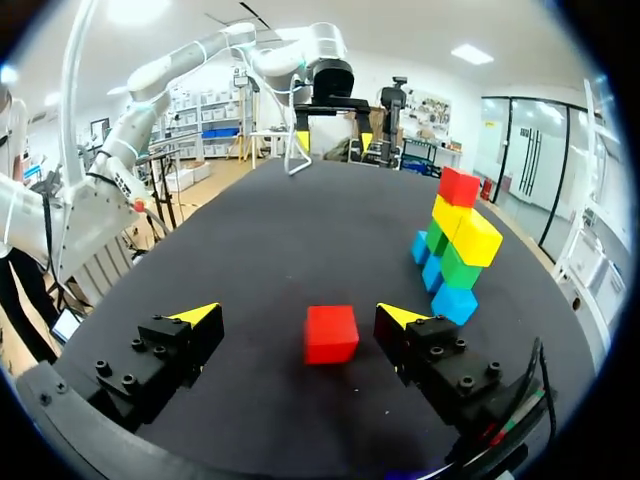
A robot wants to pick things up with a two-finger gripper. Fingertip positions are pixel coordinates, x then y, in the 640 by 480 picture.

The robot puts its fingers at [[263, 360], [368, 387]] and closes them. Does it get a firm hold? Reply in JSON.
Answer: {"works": false, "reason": "slips"}

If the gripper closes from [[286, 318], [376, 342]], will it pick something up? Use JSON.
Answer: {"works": true}

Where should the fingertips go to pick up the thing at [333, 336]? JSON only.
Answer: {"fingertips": [[290, 342], [363, 339]]}

